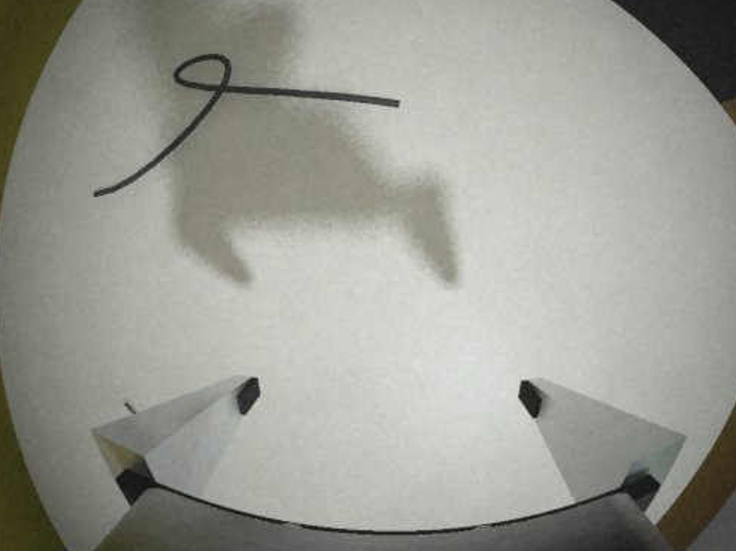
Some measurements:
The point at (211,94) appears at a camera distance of 0.160 m.
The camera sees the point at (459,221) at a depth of 0.164 m.
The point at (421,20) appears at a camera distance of 0.147 m.
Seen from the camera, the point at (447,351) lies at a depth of 0.174 m.
